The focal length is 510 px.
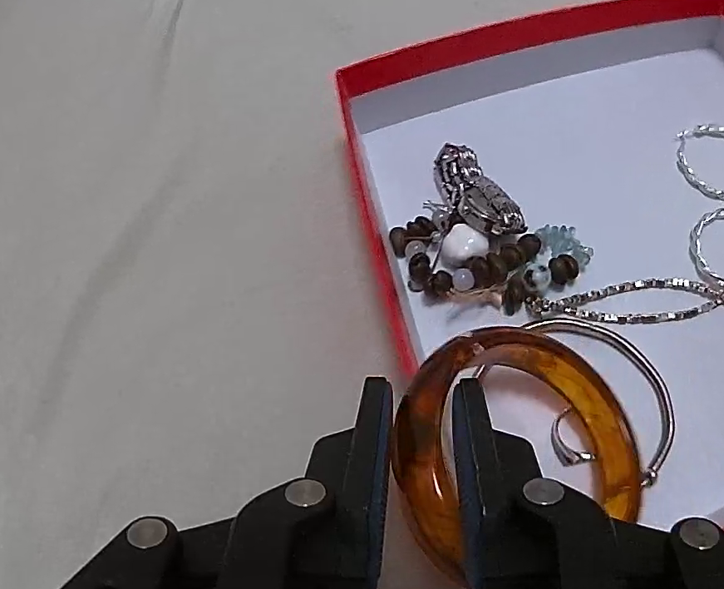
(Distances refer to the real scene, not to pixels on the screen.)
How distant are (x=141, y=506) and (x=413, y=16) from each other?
28.6 centimetres

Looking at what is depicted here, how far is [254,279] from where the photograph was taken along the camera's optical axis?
0.666 ft

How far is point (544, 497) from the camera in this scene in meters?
0.076

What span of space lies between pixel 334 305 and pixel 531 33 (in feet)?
0.466

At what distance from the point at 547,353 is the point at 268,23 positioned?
0.277 m

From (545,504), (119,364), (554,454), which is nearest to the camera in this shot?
(545,504)

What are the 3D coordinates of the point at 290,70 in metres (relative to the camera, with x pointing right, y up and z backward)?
(-0.042, 0.124, -0.266)

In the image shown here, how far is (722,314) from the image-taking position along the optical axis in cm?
14.9

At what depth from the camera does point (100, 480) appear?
0.575 feet

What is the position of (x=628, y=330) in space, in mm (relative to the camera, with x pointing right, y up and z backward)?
(90, -13, -157)

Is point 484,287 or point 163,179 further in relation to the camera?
point 163,179

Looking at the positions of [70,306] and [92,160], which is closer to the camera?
[70,306]

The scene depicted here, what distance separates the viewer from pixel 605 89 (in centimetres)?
20.5

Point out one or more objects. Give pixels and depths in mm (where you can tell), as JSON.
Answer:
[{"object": "red box", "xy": [532, 27], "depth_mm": 189}, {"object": "white bedsheet", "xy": [115, 193], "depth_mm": 249}, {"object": "amber bangle", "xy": [606, 418]}, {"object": "chain", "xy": [622, 297]}]

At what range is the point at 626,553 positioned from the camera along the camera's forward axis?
0.216ft

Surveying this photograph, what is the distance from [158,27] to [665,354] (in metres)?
0.391

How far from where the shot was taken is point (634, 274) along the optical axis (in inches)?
6.50

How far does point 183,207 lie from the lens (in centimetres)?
23.1
